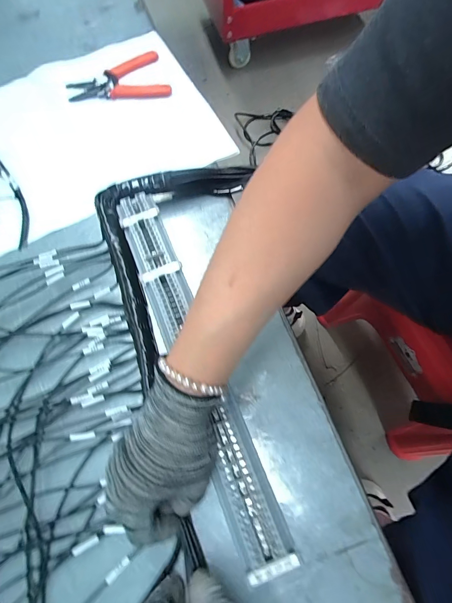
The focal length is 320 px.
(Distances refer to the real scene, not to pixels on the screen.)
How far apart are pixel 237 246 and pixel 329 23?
133.8cm

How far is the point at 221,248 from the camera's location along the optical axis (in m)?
0.23

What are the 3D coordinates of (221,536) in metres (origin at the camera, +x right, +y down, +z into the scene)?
(-0.004, 0.211, 0.287)

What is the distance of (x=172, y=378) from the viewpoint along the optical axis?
8.85 inches

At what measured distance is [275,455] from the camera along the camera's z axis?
303 mm

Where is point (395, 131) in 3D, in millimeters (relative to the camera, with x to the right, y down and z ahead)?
(92, -92, 173)

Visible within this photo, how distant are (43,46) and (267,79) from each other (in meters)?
0.88

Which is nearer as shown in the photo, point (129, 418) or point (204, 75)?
point (129, 418)

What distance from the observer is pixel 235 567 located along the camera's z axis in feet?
0.90

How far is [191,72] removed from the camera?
118.2cm

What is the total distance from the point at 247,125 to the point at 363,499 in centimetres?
107.1

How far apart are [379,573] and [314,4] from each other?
4.767 ft

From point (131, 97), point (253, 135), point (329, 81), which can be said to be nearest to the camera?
point (329, 81)

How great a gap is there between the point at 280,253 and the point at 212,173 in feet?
0.75

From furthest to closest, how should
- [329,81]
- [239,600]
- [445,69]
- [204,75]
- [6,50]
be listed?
[204,75] > [6,50] > [239,600] > [329,81] > [445,69]

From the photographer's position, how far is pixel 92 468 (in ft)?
0.97

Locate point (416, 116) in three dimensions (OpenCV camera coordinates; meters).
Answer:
(0.098, -0.096, 0.165)

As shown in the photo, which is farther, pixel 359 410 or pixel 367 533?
pixel 359 410

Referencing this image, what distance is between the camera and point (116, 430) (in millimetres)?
307

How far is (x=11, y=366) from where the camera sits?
32.9 cm

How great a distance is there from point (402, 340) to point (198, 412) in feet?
1.41

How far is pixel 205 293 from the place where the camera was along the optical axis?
0.739 feet

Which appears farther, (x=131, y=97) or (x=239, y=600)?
(x=131, y=97)
